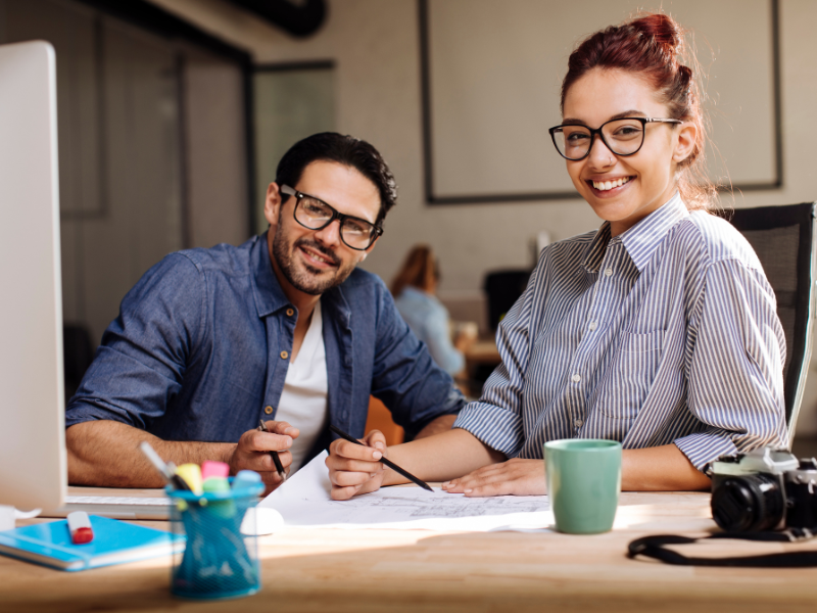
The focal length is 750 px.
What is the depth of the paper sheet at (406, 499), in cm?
96.0
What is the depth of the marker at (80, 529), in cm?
81.2
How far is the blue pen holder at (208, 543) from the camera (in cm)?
65.8
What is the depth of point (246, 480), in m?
0.667
